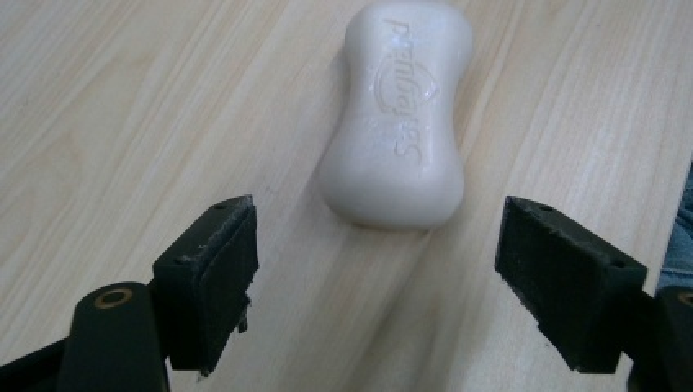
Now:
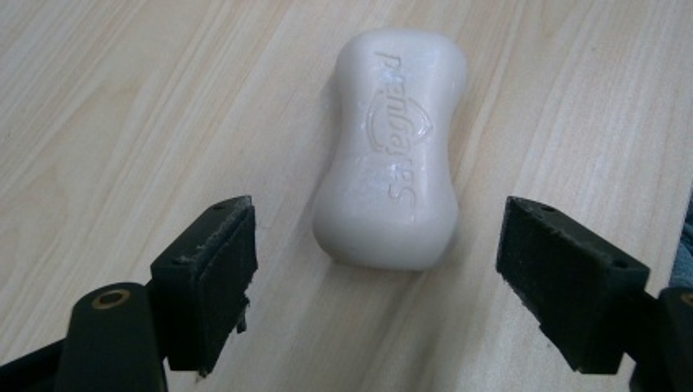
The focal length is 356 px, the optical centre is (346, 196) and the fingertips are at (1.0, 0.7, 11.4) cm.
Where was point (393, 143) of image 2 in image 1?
[400, 104]
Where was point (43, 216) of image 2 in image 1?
[58, 177]
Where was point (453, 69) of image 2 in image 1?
[460, 37]
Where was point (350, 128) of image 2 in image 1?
[358, 91]
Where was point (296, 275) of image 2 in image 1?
[302, 236]
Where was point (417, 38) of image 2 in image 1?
[426, 6]
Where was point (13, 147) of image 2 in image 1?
[31, 113]
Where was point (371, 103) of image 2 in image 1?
[380, 67]
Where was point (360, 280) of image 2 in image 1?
[365, 242]
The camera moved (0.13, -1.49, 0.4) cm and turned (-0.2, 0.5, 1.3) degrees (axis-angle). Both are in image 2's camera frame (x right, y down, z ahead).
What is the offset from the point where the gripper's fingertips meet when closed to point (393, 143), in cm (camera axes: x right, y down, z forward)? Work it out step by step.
Same point in image 1: (400, 104)
Lens distortion: small
With the camera's turn undone = (400, 104) rotated by (0.2, -0.5, -1.3) degrees = (395, 102)
Disparity in y = 102 - 143 = -41 px
Pixels from centre = 102 - 196 = -94 px
Depth = (focal length * move down - pixels from centre * move ahead) / disparity = (356 * (-1.49) - (-94) * 0.4) / (-41) = (-530.44 - (-37.6)) / (-41) = -492.84 / (-41) = 12.0 cm
Right of the camera = (x - centre x) * depth / focal length = (393 - 346) * 12.0 / 356 = 1.6 cm
Down from the camera = (y - centre y) * depth / focal length = (143 - 196) * 12.0 / 356 = -1.8 cm
Offset = (right, down, depth) - fingertips = (1.6, -1.8, 12.0) - (1.0, 0.7, 11.4) = (0.6, -2.5, 0.6) cm
Between the fingers? no
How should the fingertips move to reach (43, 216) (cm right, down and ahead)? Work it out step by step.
Same point in image 1: (58, 177)
Lens distortion: small
With the camera's turn undone = (58, 177) rotated by (0.2, -0.5, -1.3) degrees = (52, 182)
Disparity in y = 182 - 216 = -34 px
Pixels from centre = 182 - 196 = -14 px
Depth = (focal length * move down - pixels from centre * move ahead) / disparity = (356 * (-1.49) - (-14) * 0.4) / (-34) = (-530.44 - (-5.6)) / (-34) = -524.84 / (-34) = 15.4 cm
Right of the camera: about -13.3 cm
Down from the camera: about 0.9 cm
Offset = (right, down, depth) - fingertips = (-13.3, 0.9, 15.4) - (1.0, 0.7, 11.4) = (-14.3, 0.2, 4.0) cm
Between the fingers? no
